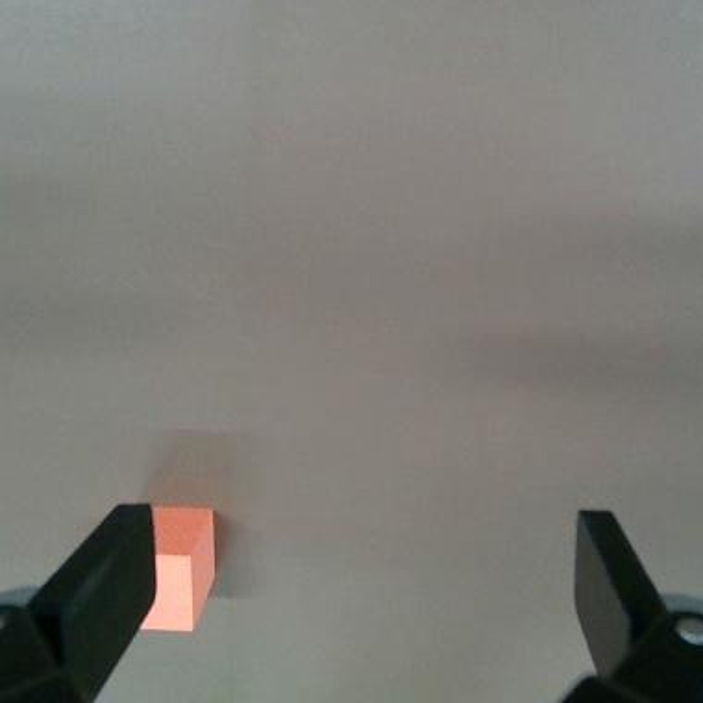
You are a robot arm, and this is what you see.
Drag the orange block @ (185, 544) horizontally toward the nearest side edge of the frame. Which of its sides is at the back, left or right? right
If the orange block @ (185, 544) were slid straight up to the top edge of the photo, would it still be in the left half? yes
